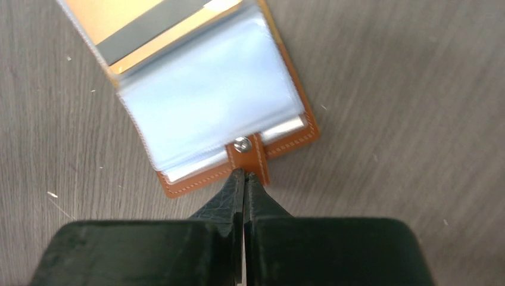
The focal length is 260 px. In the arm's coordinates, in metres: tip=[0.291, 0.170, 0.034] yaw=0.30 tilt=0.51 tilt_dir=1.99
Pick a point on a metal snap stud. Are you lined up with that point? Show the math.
Metal snap stud: pixel (242, 144)
Spot straight below the gripper: (247, 159)
Gap right in the image ≈ -0.001 m
Gap up in the image ≈ 0.017 m
Image right, in the arm's axes = (cos(yaw), sin(yaw)) = (cos(0.30), sin(0.30)) = (0.955, 0.296)
Image up, in the arm's axes = (-sin(yaw), cos(yaw)) = (-0.296, 0.955)
Move = gap right × image right + gap up × image up = -0.001 × (0.955, 0.296) + 0.017 × (-0.296, 0.955) = (-0.006, 0.016) m
New position = tip + move = (0.291, 0.170) + (-0.006, 0.016) = (0.285, 0.186) m
Distance to move = √((-0.006)² + 0.016²) = 0.017 m
Lined up (within 0.02 m)? 0.017 < 0.02, so yes
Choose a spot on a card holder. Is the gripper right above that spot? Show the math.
Card holder: pixel (211, 93)
Spot straight below the gripper: (247, 159)
Gap right in the image ≈ -0.018 m
Gap up in the image ≈ 0.045 m
Image right, in the arm's axes = (cos(yaw), sin(yaw)) = (cos(0.30), sin(0.30)) = (0.955, 0.296)
Image up, in the arm's axes = (-sin(yaw), cos(yaw)) = (-0.296, 0.955)
Move = gap right × image right + gap up × image up = -0.018 × (0.955, 0.296) + 0.045 × (-0.296, 0.955) = (-0.031, 0.038) m
New position = tip + move = (0.291, 0.170) + (-0.031, 0.038) = (0.260, 0.208) m
Distance to move = √((-0.031)² + 0.038²) = 0.049 m
Lined up (within 0.02 m)? 0.049 ≥ 0.02, so no
